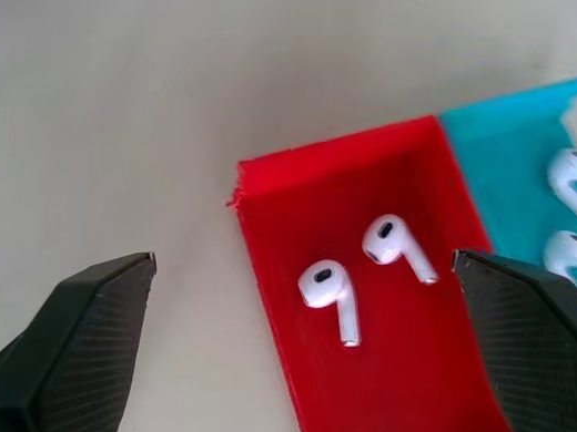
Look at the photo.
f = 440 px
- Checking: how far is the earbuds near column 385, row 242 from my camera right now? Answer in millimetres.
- 165 millimetres
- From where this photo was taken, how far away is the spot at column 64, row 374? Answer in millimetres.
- 60 millimetres
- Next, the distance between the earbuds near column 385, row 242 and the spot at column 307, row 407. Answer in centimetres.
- 6.7 centimetres
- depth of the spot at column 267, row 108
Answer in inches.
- 7.4 inches
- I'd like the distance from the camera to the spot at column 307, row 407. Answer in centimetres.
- 15.4 centimetres
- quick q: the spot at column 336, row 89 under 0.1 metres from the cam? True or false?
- false
